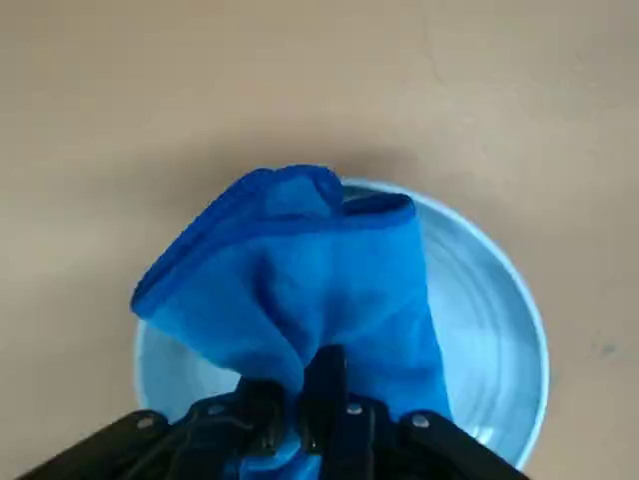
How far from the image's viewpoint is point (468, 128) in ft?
0.600

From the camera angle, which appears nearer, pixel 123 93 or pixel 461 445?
pixel 461 445

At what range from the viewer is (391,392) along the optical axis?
0.142 metres

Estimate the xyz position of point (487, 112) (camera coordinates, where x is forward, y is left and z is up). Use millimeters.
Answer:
(181, -78, 62)

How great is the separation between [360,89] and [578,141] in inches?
4.16

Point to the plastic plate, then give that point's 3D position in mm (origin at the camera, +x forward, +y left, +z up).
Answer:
(489,330), at (190, -83, -43)

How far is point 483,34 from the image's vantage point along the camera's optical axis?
174mm

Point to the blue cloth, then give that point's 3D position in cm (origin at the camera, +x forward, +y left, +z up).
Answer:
(300, 290), at (13.2, 0.8, -1.6)

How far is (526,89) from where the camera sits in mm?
178

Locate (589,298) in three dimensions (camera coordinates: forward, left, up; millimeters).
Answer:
(195, -136, -28)

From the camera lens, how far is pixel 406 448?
91 mm

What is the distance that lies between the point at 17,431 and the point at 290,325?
0.218 meters

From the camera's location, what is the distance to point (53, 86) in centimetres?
19.1

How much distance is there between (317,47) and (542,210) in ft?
0.440

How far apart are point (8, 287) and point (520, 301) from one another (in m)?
0.268

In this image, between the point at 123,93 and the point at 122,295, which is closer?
the point at 123,93

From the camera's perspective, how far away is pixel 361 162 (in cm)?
18.9

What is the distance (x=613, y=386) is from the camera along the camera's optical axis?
0.203 meters

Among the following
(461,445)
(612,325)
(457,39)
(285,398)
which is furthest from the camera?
(612,325)
